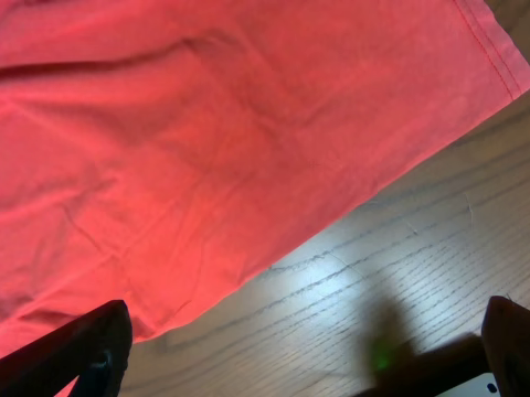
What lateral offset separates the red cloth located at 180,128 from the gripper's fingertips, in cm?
Left 10.2 centimeters.
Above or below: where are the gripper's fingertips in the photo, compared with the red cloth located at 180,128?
Below.
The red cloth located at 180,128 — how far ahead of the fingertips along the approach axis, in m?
Approx. 0.216 meters.
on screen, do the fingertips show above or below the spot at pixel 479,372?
Above.
